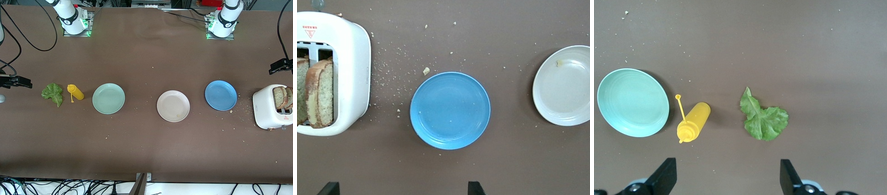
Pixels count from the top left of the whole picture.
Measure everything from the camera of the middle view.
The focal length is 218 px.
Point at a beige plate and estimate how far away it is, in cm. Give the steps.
Pixel: (568, 84)
Edges: (564, 48), (564, 125)
Size in pixels = 125 - 48 = 77 px
Physical size ≈ 19.4 cm
Depth = focal length * physical size / size in pixels = 218 * 19.4 / 77 = 54.9 cm
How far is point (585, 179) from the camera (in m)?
0.605
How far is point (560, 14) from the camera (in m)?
0.512
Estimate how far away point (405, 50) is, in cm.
52.7
